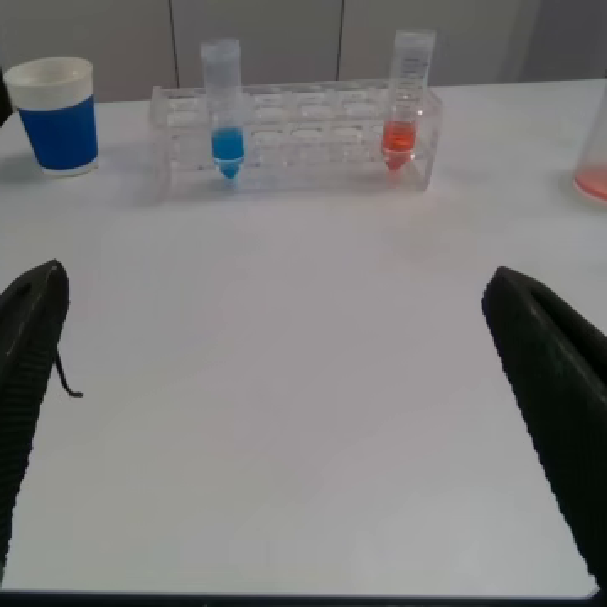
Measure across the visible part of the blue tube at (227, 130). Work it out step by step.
Real size ≈ 11.4 cm
Opposite edges: (219, 39), (232, 182)
Size in the image = √((232 − 219)² + (182 − 39)²) = 144 px
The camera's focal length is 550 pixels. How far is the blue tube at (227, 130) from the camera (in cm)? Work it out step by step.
Depth = focal length × real size ÷ size in the image = 550 × 11.4 ÷ 144 = 43.5 cm
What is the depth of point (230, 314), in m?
0.365
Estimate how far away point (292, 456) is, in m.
0.282
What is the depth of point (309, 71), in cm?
132.7
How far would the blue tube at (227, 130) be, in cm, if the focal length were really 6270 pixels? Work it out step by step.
Depth = focal length × real size ÷ size in the image = 6270 × 11.4 ÷ 144 = 496.4 cm
